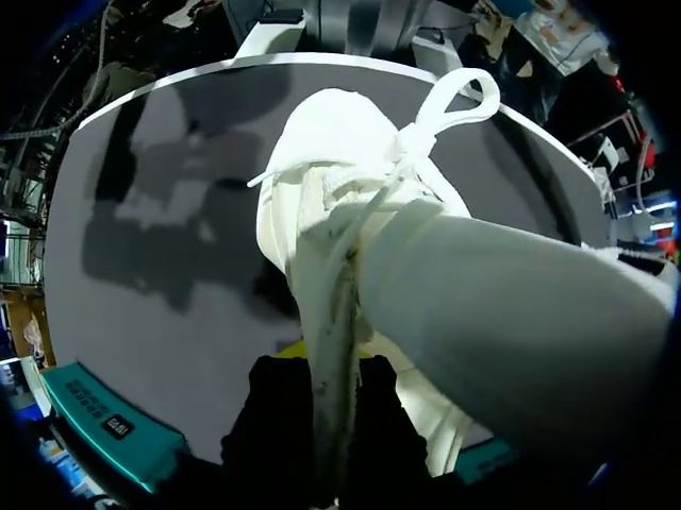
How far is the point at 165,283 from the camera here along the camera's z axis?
234 millimetres

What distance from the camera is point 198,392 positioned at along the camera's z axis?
22.6 centimetres

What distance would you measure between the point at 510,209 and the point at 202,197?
425 millimetres

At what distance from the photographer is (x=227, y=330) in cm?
23.3

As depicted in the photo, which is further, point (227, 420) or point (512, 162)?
point (512, 162)

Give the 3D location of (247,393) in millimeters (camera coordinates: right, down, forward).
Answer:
(-105, 176, 228)

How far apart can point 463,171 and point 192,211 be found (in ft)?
1.172

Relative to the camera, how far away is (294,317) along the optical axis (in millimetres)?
237

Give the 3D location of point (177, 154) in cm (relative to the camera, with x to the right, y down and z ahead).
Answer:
(-22.0, -14.1, 24.5)

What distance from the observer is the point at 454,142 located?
255mm

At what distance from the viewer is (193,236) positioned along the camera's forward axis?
23.9cm

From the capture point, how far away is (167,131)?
0.810 ft

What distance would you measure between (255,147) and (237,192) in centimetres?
6.3

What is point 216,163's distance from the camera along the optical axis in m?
0.245

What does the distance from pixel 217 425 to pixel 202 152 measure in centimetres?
38.7

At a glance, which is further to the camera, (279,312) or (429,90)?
(429,90)
